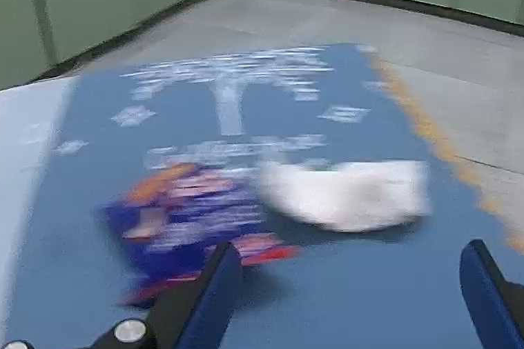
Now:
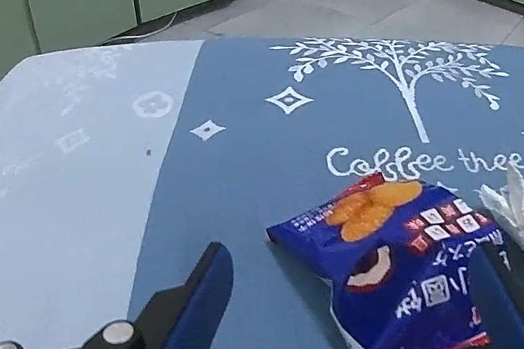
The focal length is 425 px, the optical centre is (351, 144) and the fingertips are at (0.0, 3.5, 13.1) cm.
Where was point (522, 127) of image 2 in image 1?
[322, 112]
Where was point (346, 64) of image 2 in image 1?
[187, 80]
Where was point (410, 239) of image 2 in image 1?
[167, 202]
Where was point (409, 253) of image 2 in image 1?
[163, 212]
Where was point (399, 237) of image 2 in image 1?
[159, 201]
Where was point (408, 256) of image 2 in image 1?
[162, 214]
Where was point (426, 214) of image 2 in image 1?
[182, 183]
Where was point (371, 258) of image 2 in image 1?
[138, 218]
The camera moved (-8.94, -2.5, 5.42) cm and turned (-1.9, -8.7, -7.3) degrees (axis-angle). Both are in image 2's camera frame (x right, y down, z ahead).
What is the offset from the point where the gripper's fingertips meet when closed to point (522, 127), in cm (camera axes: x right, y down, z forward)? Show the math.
Same point in image 1: (322, 112)
Lens distortion: too large to triangulate
Depth by eye ~ 30.2 cm
Right of the camera ~ 12.9 cm
Down from the camera ~ -1.3 cm
From the fingertips = (right, down, depth) - fingertips = (12.9, -1.3, 30.2) - (0.0, 3.5, 13.1) = (12.9, -4.8, 17.1) cm
Between the fingers? no
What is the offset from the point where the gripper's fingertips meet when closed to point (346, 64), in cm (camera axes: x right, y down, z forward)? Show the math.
Same point in image 1: (187, 80)
Lens distortion: too large to triangulate
Depth by eye ~ 35.1 cm
Right of the camera = (x - centre x) * depth / focal length = (346 - 351) * 35.1 / 425 = -0.4 cm
Down from the camera = (y - centre y) * depth / focal length = (64 - 144) * 35.1 / 425 = -6.6 cm
From the fingertips = (right, down, depth) - fingertips = (-0.4, -6.6, 35.1) - (0.0, 3.5, 13.1) = (-0.4, -10.1, 22.0) cm
Between the fingers? no
